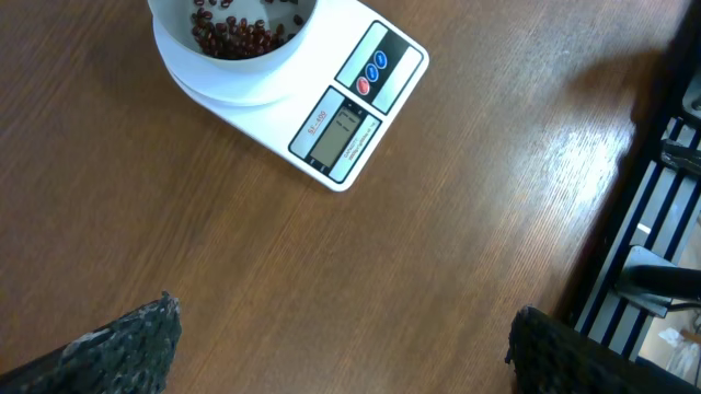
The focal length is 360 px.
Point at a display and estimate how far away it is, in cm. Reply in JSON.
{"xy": [344, 125], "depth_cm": 30.8}
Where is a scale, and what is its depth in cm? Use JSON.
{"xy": [314, 105], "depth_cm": 30.4}
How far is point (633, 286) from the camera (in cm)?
30.2
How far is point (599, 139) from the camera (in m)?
0.340
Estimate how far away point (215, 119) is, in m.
0.320
